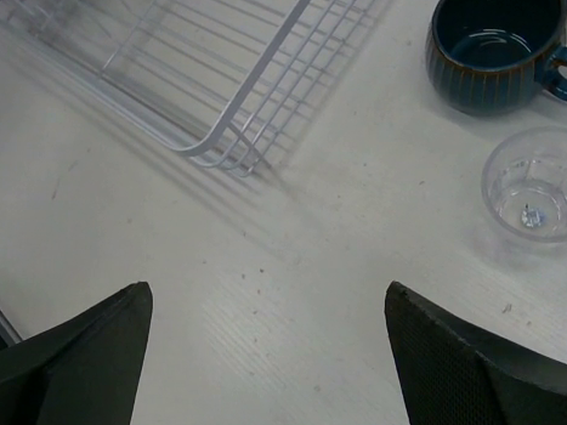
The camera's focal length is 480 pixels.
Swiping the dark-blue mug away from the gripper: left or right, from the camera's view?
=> right
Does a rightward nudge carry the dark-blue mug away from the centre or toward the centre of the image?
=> away from the centre
